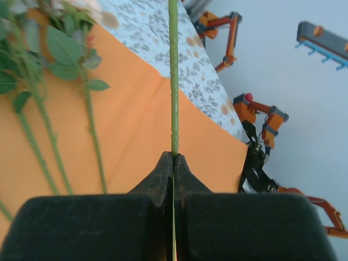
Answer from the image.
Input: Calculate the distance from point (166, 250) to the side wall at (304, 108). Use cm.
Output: Looks like 58 cm.
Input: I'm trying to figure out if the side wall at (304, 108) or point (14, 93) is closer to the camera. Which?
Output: Point (14, 93) is closer to the camera.
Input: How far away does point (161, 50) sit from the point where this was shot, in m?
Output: About 0.48 m.
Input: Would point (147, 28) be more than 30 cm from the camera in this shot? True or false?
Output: true
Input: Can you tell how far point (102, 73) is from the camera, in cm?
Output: Approximately 36 cm.
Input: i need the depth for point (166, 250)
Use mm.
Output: Estimated at 73 mm.
